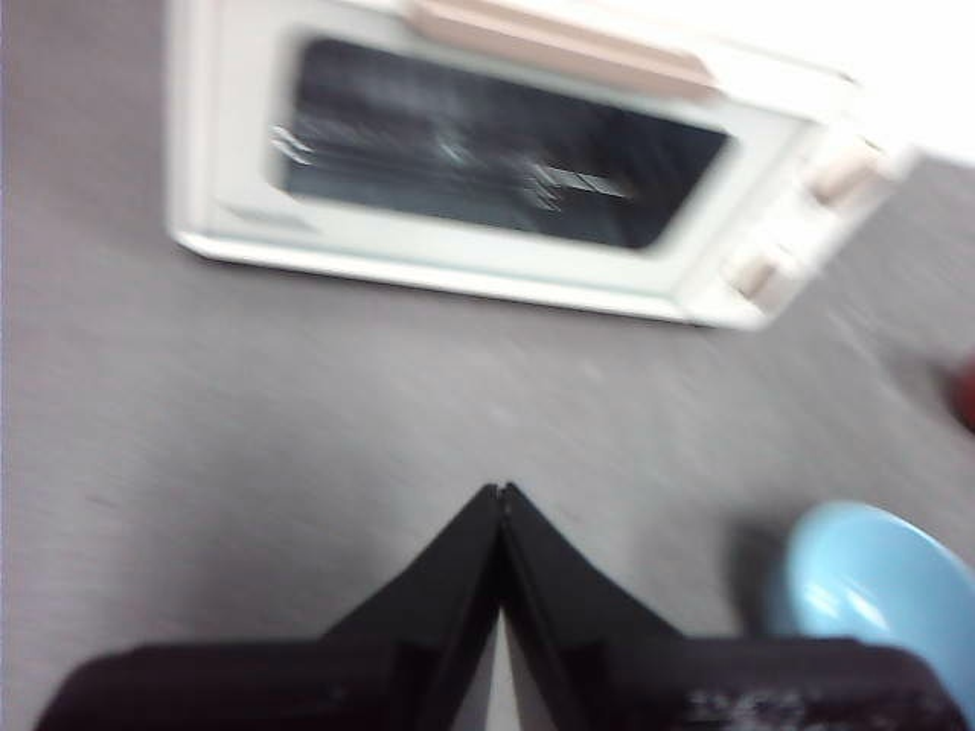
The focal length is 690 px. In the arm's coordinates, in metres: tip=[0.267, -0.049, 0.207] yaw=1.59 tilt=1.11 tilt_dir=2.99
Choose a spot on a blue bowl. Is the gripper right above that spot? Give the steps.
Blue bowl: pixel (861, 574)
Going straight down, the gripper lands: below the image
Error right in the image ≈ 0.262 m
Error up in the image ≈ 0.103 m
Image right, in the arm's axes = (cos(yaw), sin(yaw)) = (cos(1.59), sin(1.59)) = (-0.019, 1.000)
Image up, in the arm's axes = (-sin(yaw), cos(yaw)) = (-1.000, -0.019)
Move = error right * image right + error up * image up = 0.262 * (-0.019, 1.000) + 0.103 * (-1.000, -0.019) = (-0.108, 0.260) m
Target = tip + move = (0.267, -0.049) + (-0.108, 0.260) = (0.159, 0.211) m
Distance to move = sqrt((-0.108)^2 + 0.260^2) = 0.282 m
Lined up (within 0.02 m)? 0.282 >= 0.02, so no
